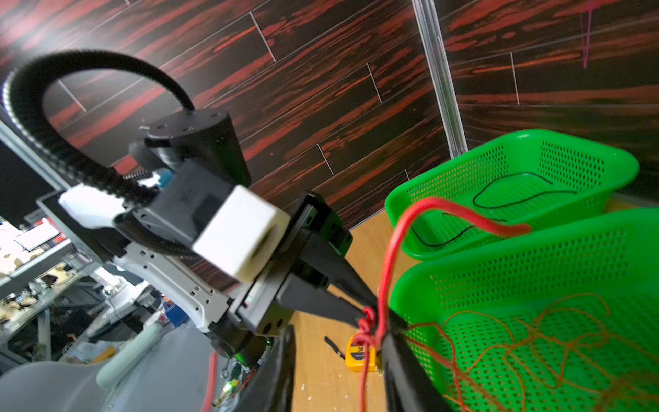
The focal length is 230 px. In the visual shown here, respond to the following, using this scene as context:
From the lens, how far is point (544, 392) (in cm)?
27.0

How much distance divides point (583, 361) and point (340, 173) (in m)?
0.622

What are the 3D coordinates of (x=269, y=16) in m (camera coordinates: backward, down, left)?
(-0.576, -0.438, 0.169)

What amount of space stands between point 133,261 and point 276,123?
1.472 ft

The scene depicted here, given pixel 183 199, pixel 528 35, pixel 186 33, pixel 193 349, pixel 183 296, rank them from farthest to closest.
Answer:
1. pixel 193 349
2. pixel 186 33
3. pixel 528 35
4. pixel 183 296
5. pixel 183 199

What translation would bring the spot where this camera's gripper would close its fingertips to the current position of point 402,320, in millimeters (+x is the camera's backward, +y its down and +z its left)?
(-49, 18, -42)

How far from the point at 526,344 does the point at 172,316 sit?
3.189 feet

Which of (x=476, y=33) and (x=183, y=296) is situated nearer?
(x=183, y=296)

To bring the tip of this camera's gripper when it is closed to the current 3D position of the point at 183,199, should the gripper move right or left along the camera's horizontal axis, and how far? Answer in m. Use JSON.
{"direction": "left", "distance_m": 0.060}

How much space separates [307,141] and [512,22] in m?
0.525

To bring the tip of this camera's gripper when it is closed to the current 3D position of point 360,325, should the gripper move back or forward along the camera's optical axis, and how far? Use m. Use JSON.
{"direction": "forward", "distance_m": 0.044}

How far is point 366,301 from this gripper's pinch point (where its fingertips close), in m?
0.053

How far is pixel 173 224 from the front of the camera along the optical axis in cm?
8.8

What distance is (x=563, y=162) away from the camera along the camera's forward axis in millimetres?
461

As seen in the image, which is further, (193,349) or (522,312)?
(193,349)

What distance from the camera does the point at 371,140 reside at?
74.4 centimetres

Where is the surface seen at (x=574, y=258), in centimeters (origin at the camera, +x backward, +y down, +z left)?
(-31.2, 7.0, -32.3)

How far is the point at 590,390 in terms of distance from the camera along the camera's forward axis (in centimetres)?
25.3

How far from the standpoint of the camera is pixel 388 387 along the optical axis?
88 millimetres

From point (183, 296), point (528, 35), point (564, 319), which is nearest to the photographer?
point (564, 319)

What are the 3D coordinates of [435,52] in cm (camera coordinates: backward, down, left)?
(-67.1, -41.3, -28.7)

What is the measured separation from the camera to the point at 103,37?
0.525 metres

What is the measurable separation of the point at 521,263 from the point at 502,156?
33.0 centimetres

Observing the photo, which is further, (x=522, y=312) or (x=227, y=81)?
(x=227, y=81)

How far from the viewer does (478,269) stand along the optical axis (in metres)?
0.337

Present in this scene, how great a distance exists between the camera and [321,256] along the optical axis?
0.503 ft

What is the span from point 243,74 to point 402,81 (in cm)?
45.8
